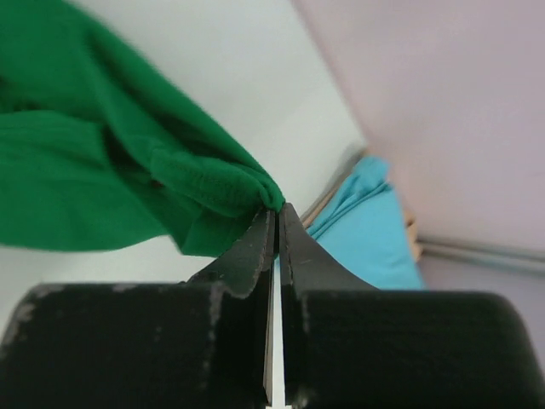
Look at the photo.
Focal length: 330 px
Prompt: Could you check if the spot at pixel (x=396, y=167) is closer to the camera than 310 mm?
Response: No

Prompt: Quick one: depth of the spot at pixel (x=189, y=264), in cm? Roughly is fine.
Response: About 38 cm

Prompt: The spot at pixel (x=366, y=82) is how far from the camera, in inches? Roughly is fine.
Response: About 19 in

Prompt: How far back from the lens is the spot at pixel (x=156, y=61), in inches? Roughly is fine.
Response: About 14 in

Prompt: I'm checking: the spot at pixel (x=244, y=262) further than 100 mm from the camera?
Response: No

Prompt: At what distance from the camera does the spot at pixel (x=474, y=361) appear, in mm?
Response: About 33 mm

